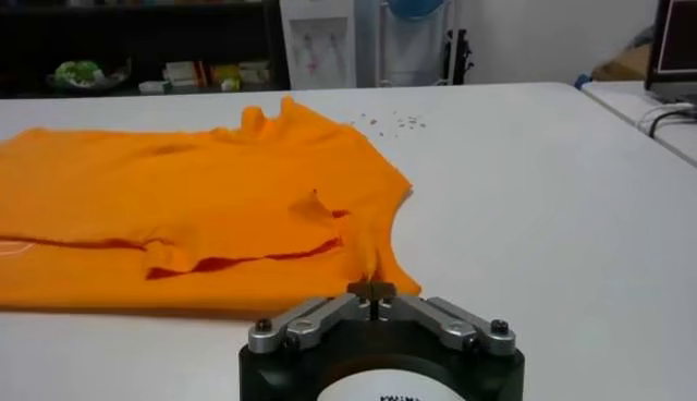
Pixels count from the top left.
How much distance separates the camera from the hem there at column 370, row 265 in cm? 26.7cm
